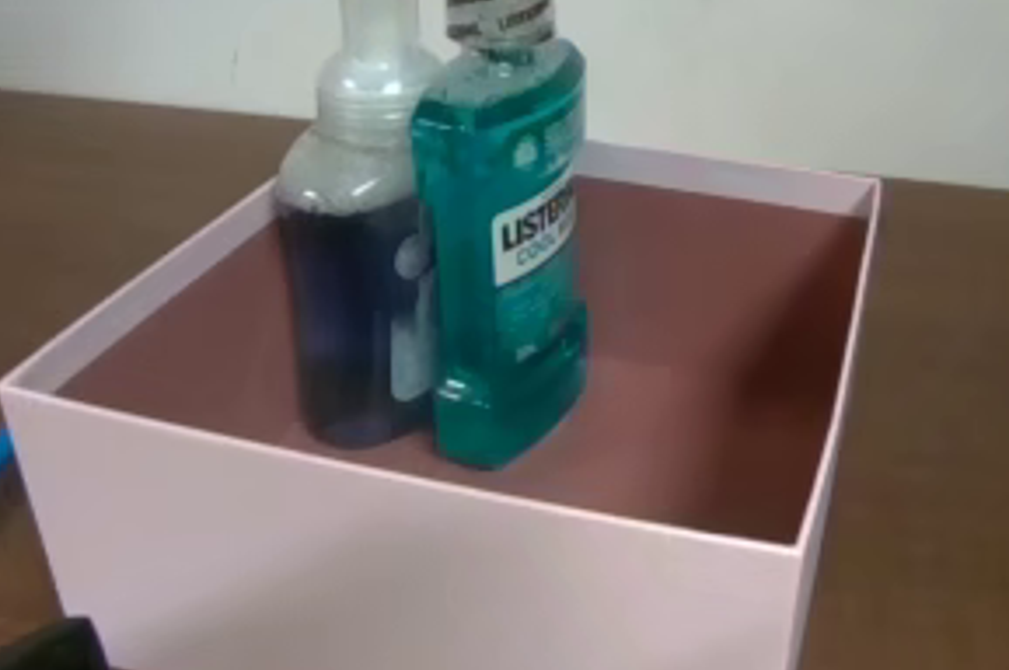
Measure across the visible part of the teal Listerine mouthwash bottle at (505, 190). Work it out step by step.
Actual span ~ 4.8 cm
Edge pixels: (424, 192), (574, 190)
Span in the image = sqrt((574 - 424)**2 + (192 - 190)**2) = 150 px
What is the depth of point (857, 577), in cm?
35.2
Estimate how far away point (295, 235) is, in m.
0.36
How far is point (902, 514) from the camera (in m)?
0.38
